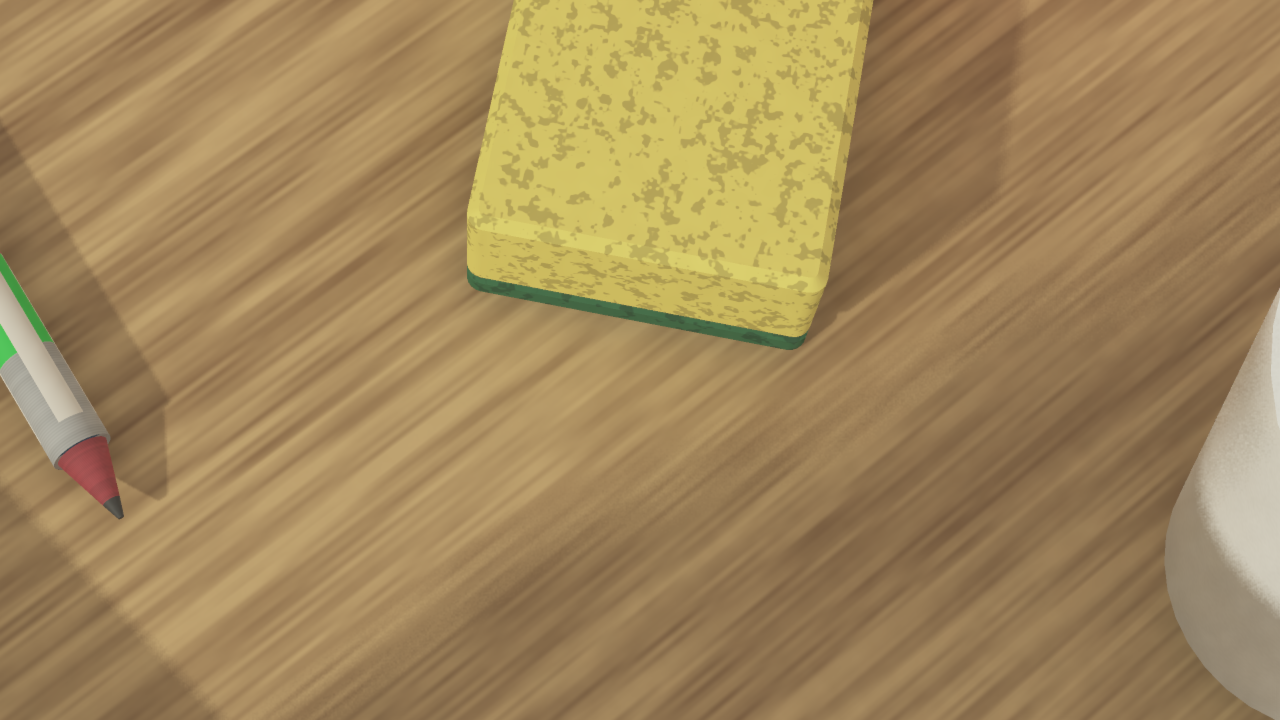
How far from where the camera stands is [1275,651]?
38.9 cm

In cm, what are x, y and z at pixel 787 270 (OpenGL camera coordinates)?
(2.5, 1.5, -41.5)

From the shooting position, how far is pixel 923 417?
442mm

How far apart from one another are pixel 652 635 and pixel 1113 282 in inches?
4.39

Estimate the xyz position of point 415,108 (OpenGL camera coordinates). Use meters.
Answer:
(-0.043, 0.048, -0.456)

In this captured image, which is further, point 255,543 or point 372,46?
point 372,46

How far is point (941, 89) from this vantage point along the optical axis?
46.5 cm

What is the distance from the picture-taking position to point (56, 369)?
0.423 meters

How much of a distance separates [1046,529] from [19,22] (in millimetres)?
214

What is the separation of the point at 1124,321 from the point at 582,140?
0.110 metres

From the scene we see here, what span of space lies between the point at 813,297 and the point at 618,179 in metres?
0.040

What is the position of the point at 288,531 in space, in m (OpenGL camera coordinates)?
(-0.062, -0.030, -0.426)

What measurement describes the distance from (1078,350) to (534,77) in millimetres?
114

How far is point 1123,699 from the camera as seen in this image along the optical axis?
427 mm

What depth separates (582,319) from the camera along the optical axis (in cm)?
44.4

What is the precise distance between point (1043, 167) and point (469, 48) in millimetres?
112

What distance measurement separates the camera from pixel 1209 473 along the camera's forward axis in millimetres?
391

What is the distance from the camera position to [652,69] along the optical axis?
0.426 m

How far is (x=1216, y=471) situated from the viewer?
15.10 inches

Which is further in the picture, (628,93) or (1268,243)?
(1268,243)
